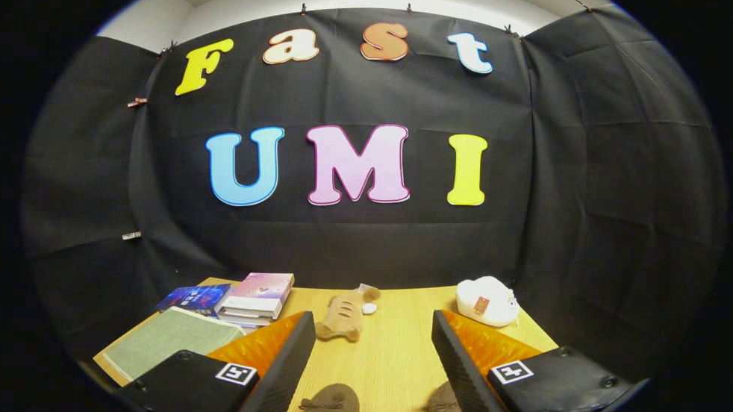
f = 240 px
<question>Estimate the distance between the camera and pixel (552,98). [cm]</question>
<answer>73.6cm</answer>
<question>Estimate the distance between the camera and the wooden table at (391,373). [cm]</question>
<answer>38.8cm</answer>
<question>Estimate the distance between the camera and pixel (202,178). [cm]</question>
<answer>83.6cm</answer>
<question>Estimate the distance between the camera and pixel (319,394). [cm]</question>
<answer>32.5cm</answer>
